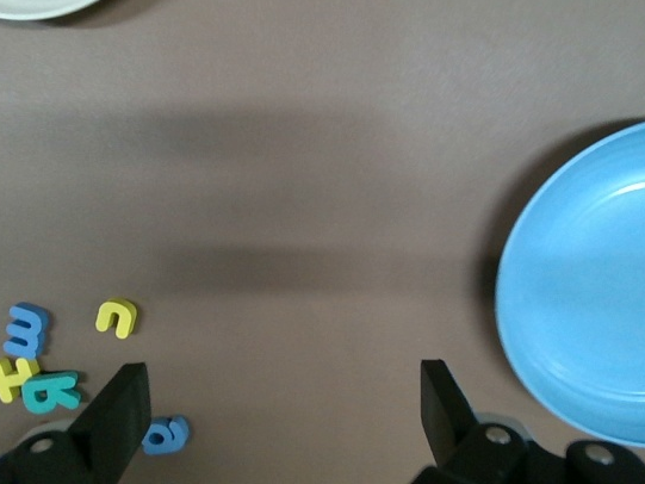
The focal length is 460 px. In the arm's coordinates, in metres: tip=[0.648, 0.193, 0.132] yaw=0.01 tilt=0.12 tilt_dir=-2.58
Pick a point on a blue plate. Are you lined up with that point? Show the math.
Blue plate: pixel (595, 284)
Going straight down, the gripper lands at: (318, 256)
Error right in the image: about 0.170 m
Error up in the image: about -0.015 m
Image right, in the arm's axes = (cos(yaw), sin(yaw)) = (cos(0.01), sin(0.01)) = (1.000, 0.010)
Image up, in the arm's axes = (-sin(yaw), cos(yaw)) = (-0.010, 1.000)
Move = error right * image right + error up * image up = 0.170 * (1.000, 0.010) + (-0.015) * (-0.010, 1.000) = (0.170, -0.013) m
New position = tip + move = (0.648, 0.193) + (0.170, -0.013) = (0.818, 0.180) m
Distance to move = sqrt(0.170^2 + (-0.013)^2) = 0.170 m
Lined up (within 0.02 m)? 0.170 >= 0.02, so no
